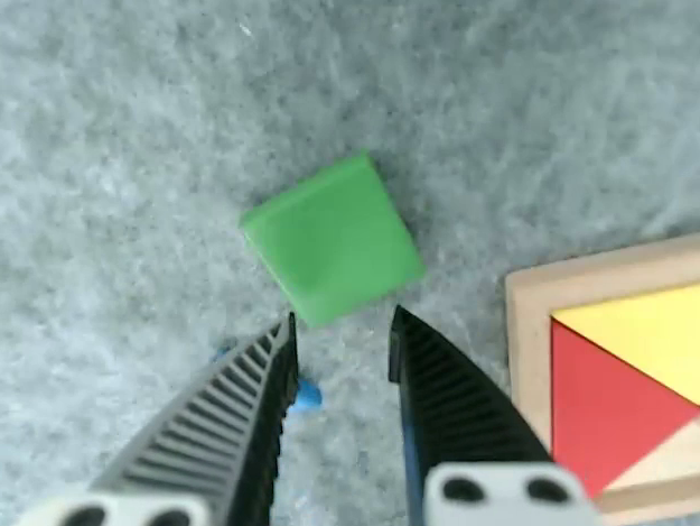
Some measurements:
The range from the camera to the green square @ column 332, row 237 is one hundred thirty-three millimetres.
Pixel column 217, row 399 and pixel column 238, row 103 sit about seventy-two millimetres from each other.
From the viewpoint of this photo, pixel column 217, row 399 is ninety-five millimetres away.
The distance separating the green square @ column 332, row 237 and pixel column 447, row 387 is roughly fifty-three millimetres.
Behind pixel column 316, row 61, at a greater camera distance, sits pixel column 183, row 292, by thirty-one millimetres.
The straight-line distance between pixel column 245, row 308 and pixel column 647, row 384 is one hundred twenty-seven millimetres.
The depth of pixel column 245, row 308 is one hundred fifty-five millimetres.
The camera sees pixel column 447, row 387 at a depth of ninety-five millimetres.
